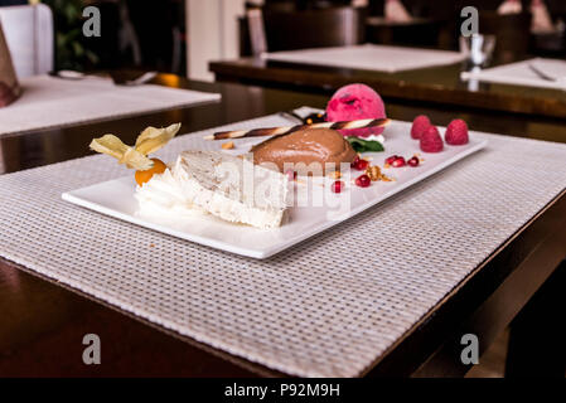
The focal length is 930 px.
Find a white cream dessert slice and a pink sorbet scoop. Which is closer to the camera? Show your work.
White cream dessert slice: at (219, 189), depth: about 62.4 cm
Pink sorbet scoop: at (356, 108), depth: about 85.9 cm
Compare the depths: 62.4 < 85.9
Closer to the camera: white cream dessert slice
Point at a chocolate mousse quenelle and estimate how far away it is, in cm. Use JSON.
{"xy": [305, 151], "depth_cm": 72.6}
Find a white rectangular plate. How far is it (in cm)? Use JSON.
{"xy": [300, 215], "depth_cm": 63.6}
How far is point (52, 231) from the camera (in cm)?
62.5
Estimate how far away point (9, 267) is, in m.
0.582
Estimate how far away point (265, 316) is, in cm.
53.7
